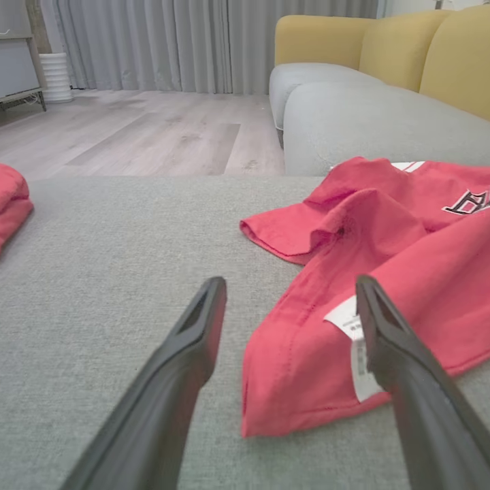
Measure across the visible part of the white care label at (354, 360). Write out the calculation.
Physical span ~ 4.6 cm
Edges: (338, 304), (366, 398)
Span in pixels = sqrt((366 - 338)**2 + (398 - 304)**2) = 98 px
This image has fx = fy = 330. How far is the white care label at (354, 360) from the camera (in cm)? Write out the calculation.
Depth = focal length * physical span / span in pixels = 330 * 4.6 / 98 = 15.5 cm
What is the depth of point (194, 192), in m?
0.356
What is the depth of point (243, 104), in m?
2.824
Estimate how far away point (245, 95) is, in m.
3.276
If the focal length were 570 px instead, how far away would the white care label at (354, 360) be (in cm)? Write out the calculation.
Depth = focal length * physical span / span in pixels = 570 * 4.6 / 98 = 26.8 cm
